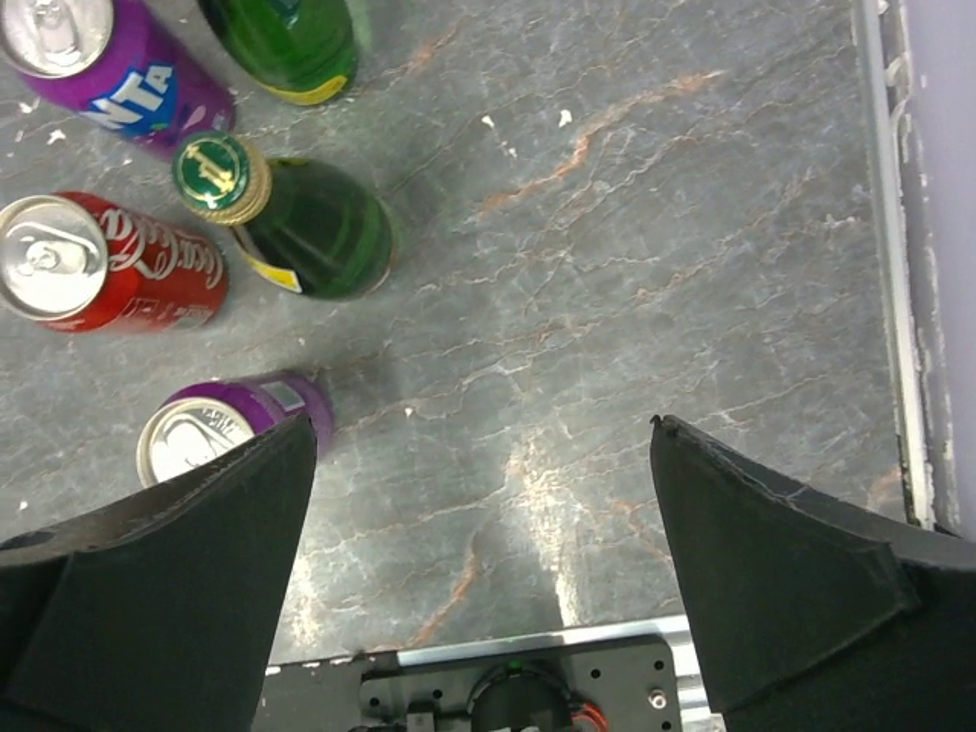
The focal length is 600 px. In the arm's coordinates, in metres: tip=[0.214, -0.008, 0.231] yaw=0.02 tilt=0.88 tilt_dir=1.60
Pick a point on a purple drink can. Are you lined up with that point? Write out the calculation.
Purple drink can: at (99, 57)
Where the gripper would land if lowered vertically: (488, 392)
Offset right in the picture ~ -0.166 m
Offset up in the picture ~ 0.149 m
Picture right, in the arm's axes = (cos(yaw), sin(yaw)) = (cos(0.02), sin(0.02)) = (1.000, 0.020)
Picture up, in the arm's axes = (-sin(yaw), cos(yaw)) = (-0.020, 1.000)
Move = offset right * picture right + offset up * picture up = -0.166 * (1.000, 0.020) + 0.149 * (-0.020, 1.000) = (-0.169, 0.146) m
Target = tip + move = (0.214, -0.008) + (-0.169, 0.146) = (0.045, 0.138) m
Distance to move = sqrt((-0.169)**2 + 0.146**2) = 0.223 m
Lined up (within 0.02 m)? 0.223 >= 0.02, so no
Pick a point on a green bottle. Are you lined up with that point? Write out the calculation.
Green bottle: at (293, 44)
Where the gripper would land if lowered vertically: (488, 392)
Offset right in the picture ~ -0.094 m
Offset up in the picture ~ 0.173 m
Picture right, in the arm's axes = (cos(yaw), sin(yaw)) = (cos(0.02), sin(0.02)) = (1.000, 0.020)
Picture up, in the arm's axes = (-sin(yaw), cos(yaw)) = (-0.020, 1.000)
Move = offset right * picture right + offset up * picture up = -0.094 * (1.000, 0.020) + 0.173 * (-0.020, 1.000) = (-0.097, 0.171) m
Target = tip + move = (0.214, -0.008) + (-0.097, 0.171) = (0.117, 0.163) m
Distance to move = sqrt((-0.097)**2 + 0.171**2) = 0.197 m
Lined up (within 0.02 m)? 0.197 >= 0.02, so no
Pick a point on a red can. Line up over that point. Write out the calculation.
Red can: at (86, 263)
Where the gripper would land if lowered vertically: (488, 392)
Offset right in the picture ~ -0.174 m
Offset up in the picture ~ 0.061 m
Picture right, in the arm's axes = (cos(yaw), sin(yaw)) = (cos(0.02), sin(0.02)) = (1.000, 0.020)
Picture up, in the arm's axes = (-sin(yaw), cos(yaw)) = (-0.020, 1.000)
Move = offset right * picture right + offset up * picture up = -0.174 * (1.000, 0.020) + 0.061 * (-0.020, 1.000) = (-0.175, 0.058) m
Target = tip + move = (0.214, -0.008) + (-0.175, 0.058) = (0.039, 0.050) m
Distance to move = sqrt((-0.175)**2 + 0.058**2) = 0.184 m
Already lined up (within 0.02 m)? 0.184 >= 0.02, so no
